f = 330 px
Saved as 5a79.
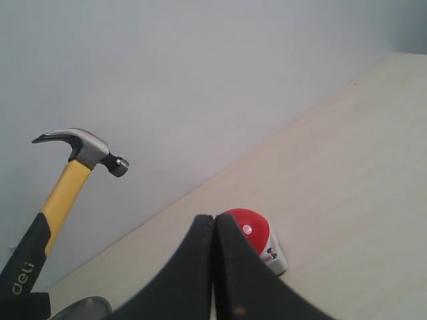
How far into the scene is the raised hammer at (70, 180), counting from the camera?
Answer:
Roughly 377 mm from the viewpoint.
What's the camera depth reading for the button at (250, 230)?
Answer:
375 mm from the camera.
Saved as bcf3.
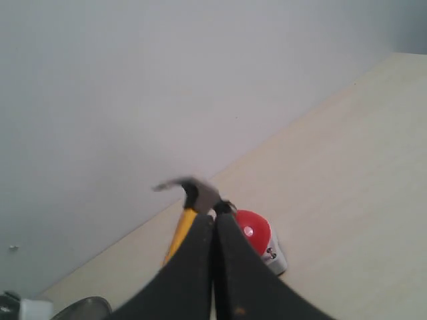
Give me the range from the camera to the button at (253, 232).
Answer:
About 374 mm.
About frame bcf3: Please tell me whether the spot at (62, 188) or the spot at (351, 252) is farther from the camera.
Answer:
The spot at (62, 188) is more distant.
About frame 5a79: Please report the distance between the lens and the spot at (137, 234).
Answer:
Approximately 656 mm.
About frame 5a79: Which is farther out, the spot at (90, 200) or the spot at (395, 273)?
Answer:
I think the spot at (90, 200).
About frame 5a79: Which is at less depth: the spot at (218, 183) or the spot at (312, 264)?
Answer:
The spot at (312, 264) is closer to the camera.
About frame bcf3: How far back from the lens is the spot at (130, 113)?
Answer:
572 mm from the camera.
